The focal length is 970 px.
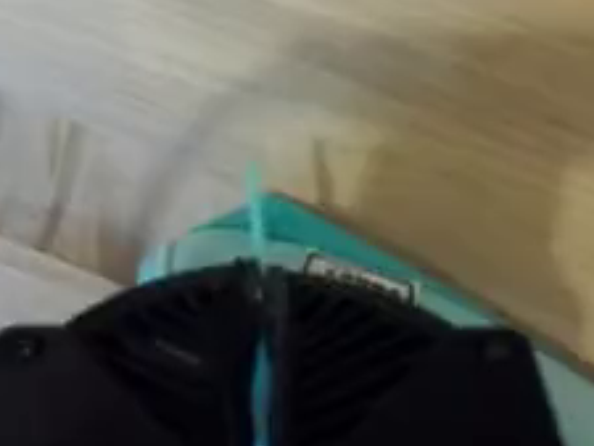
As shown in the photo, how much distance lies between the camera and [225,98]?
31.5 centimetres

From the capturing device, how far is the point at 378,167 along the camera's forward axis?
31.3 centimetres

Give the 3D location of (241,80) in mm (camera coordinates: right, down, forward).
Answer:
(-18, -47, 314)

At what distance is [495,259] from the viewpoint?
1.026ft

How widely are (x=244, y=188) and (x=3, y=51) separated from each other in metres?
0.093

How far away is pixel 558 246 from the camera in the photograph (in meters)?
0.311

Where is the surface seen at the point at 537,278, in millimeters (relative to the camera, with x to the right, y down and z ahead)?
(76, 18, 312)

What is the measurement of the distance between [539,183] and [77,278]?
15.4cm

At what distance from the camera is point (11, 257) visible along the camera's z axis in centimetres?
32.5

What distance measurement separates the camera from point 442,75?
0.309 m

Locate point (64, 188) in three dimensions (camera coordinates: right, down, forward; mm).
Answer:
(-78, -12, 322)

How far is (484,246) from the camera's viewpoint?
31.3 cm

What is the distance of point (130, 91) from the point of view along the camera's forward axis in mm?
317

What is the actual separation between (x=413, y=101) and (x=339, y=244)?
5.2 cm

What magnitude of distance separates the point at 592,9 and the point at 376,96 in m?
0.072

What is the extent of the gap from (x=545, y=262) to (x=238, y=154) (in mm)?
104

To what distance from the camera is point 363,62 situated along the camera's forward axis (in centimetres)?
31.1

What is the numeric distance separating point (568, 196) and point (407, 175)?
0.051 metres
